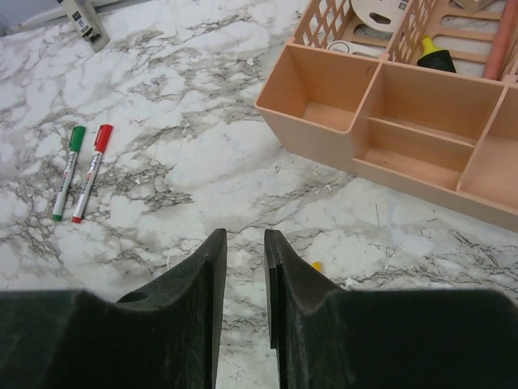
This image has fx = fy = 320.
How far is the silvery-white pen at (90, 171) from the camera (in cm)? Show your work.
Actual size ≈ 14.0 cm
Opposite edges: (74, 222), (107, 124)
Size in the image = √((107 - 74)² + (222 - 124)²) = 103 px
Distance from the camera = focal length × actual size / size in the image = 320 × 14.0 / 103 = 43.5 cm
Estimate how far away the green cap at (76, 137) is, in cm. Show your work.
Actual size ≈ 4.0 cm
Opposite edges: (73, 151), (80, 125)
Size in the image = √((80 - 73)² + (151 - 125)²) = 27 px
Distance from the camera = focal length × actual size / size in the image = 320 × 4.0 / 27 = 47.4 cm
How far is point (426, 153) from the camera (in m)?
0.259
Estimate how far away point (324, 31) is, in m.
0.313
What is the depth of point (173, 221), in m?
0.365
